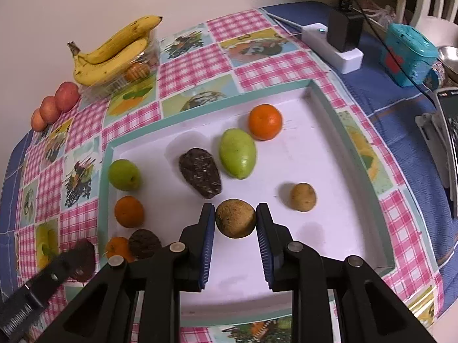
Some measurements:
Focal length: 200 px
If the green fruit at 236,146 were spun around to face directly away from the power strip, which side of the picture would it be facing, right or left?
Left.
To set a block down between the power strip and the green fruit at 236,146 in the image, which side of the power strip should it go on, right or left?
Left.
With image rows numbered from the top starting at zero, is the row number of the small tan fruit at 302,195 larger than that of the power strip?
Yes.
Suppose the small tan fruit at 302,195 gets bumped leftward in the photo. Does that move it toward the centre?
Yes.
